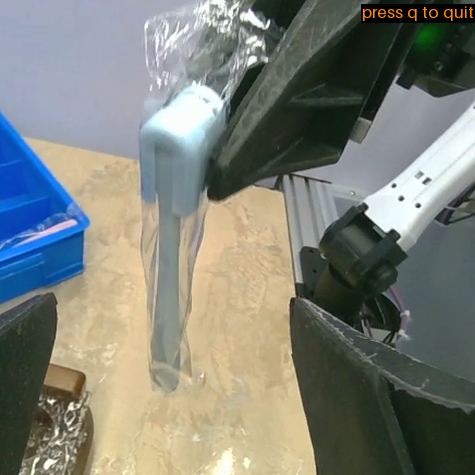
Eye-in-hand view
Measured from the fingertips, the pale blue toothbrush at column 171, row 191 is 5.6 cm away.
